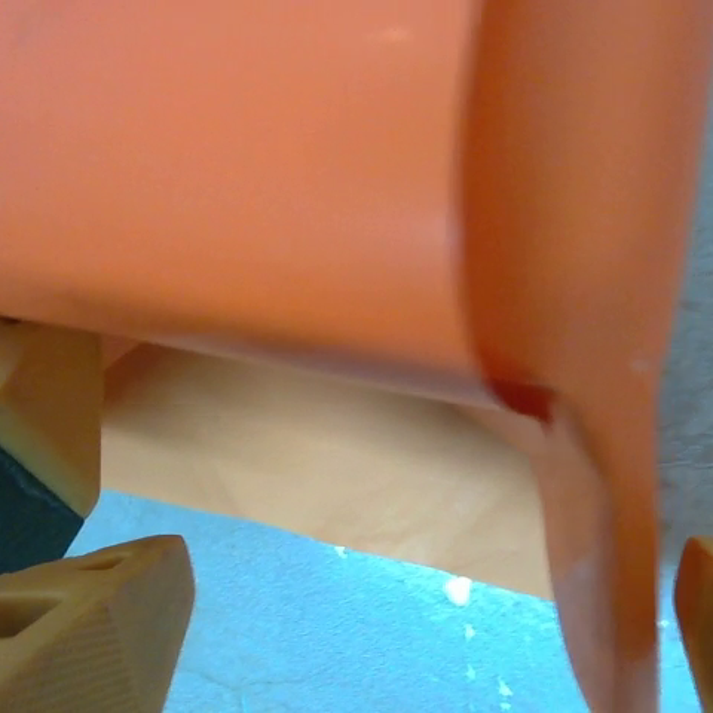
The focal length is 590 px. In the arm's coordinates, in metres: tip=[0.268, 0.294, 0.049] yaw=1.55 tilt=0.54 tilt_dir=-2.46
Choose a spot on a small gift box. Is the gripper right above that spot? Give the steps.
Small gift box: at (300, 461)
Where the gripper would land: (495, 499)
Offset right in the picture: about -0.050 m
Offset up in the picture: about 0.003 m
Picture right, in the arm's axes = (cos(yaw), sin(yaw)) = (cos(1.55), sin(1.55)) = (0.021, 1.000)
Picture up, in the arm's axes = (-sin(yaw), cos(yaw)) = (-1.000, 0.021)
Move = offset right * picture right + offset up * picture up = -0.050 * (0.021, 1.000) + 0.003 * (-1.000, 0.021) = (-0.004, -0.050) m
Target = tip + move = (0.268, 0.294) + (-0.004, -0.050) = (0.264, 0.244) m
Length of the move = sqrt((-0.004)^2 + (-0.050)^2) = 0.050 m
Lined up (within 0.02 m)? 0.050 >= 0.02, so no
